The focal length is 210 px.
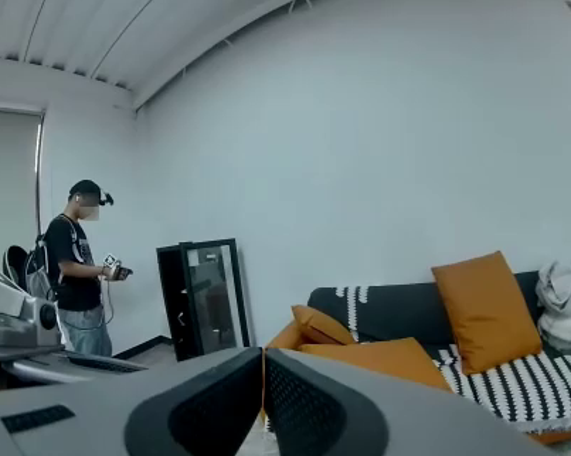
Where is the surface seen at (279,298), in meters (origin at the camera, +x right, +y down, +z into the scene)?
(-0.036, 0.492, 1.458)

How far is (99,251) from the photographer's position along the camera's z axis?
163.3cm

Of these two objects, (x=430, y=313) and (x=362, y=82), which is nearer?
(x=430, y=313)

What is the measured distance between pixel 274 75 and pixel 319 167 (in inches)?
32.65

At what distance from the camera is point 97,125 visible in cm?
169.1

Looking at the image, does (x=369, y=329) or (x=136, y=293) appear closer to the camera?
(x=369, y=329)

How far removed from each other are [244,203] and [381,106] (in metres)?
1.109

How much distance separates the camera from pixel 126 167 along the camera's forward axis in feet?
6.547

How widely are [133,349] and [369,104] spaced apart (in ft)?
9.574

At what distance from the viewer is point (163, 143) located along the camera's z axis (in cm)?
201.4

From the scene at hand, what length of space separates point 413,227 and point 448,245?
0.216 metres

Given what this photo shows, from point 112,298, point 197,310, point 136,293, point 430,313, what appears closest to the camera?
point 430,313

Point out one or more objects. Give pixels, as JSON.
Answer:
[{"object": "black glass-fronted cabinet", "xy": [204, 296]}, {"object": "person", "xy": [80, 271]}]

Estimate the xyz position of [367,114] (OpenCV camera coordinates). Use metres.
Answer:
(0.497, -0.682, 1.188)

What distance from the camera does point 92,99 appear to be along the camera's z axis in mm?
1611

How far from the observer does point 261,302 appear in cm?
152.8

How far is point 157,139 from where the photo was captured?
206.8 cm

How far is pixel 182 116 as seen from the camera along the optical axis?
1888 millimetres
